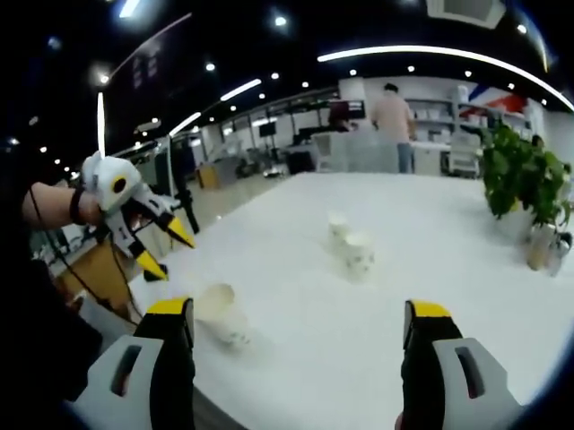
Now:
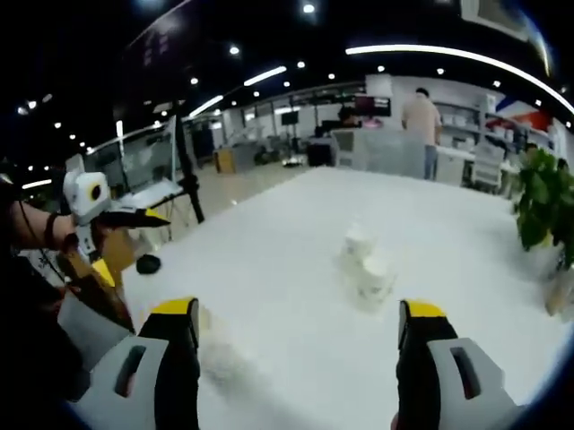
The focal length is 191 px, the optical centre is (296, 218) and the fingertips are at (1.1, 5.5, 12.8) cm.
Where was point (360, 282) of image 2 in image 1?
[346, 258]
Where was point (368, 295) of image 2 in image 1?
[353, 265]
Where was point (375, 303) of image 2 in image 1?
[361, 271]
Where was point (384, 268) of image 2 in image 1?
[363, 240]
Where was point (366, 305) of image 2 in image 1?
[353, 275]
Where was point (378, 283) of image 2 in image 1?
[360, 252]
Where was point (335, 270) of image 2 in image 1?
[324, 256]
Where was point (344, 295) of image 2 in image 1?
[335, 271]
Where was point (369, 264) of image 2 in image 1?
[350, 239]
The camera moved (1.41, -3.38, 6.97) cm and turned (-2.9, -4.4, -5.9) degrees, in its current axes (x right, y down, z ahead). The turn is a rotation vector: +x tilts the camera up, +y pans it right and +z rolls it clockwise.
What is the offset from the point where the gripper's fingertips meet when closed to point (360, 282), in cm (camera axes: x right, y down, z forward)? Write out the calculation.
Same point in image 1: (346, 258)
Lens distortion: too large to triangulate
Depth ≈ 26.9 cm
Right of the camera ≈ 9.8 cm
Down from the camera ≈ 9.9 cm
Offset = (right, down, depth) - fingertips = (9.8, 9.9, 26.9) - (1.1, 5.5, 12.8) = (8.7, 4.4, 14.1) cm
Between the fingers? no
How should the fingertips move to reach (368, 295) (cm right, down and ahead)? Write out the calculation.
Same point in image 1: (353, 265)
Lens distortion: too large to triangulate
Depth ≈ 25.7 cm
Right of the camera ≈ 10.8 cm
Down from the camera ≈ 11.6 cm
Offset = (right, down, depth) - fingertips = (10.8, 11.6, 25.7) - (1.1, 5.5, 12.8) = (9.7, 6.1, 12.9) cm
Between the fingers? no
